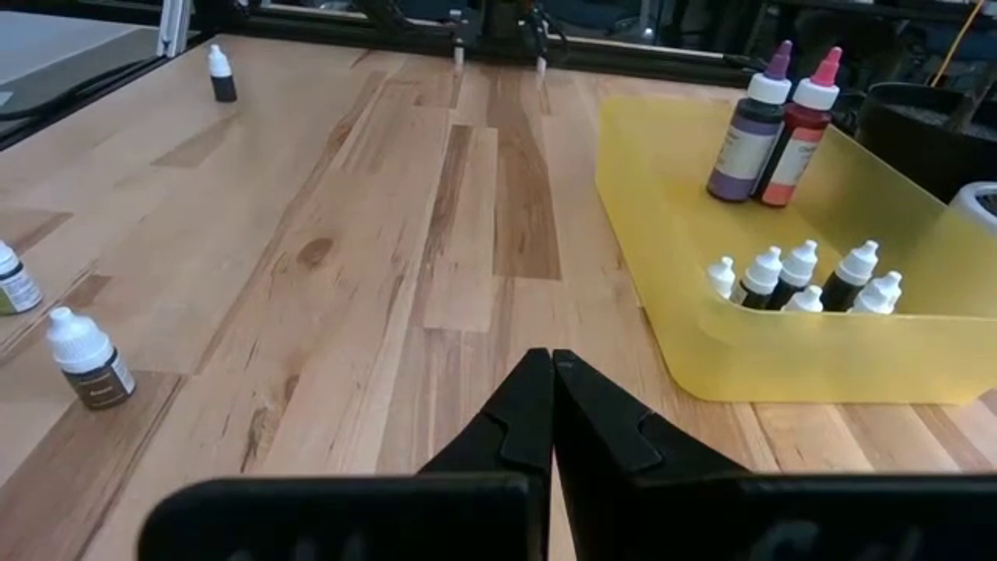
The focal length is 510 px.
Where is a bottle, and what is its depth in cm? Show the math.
Location: (756, 123)
Endpoints: (733, 112), (779, 129)
Size in the image = sqrt((779 - 733)^2 + (129 - 112)^2) = 49 px
True size: about 3.6 cm
Distance = focal length * true size / size in the image = 510 * 3.6 / 49 = 37.5 cm
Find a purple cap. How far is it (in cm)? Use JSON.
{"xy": [781, 59], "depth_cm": 35.8}
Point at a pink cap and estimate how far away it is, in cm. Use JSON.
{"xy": [821, 78], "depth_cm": 37.0}
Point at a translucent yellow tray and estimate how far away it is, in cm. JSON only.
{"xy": [745, 356], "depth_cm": 22.8}
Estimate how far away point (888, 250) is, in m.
0.333
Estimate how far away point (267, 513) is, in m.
0.034
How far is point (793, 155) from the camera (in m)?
0.390
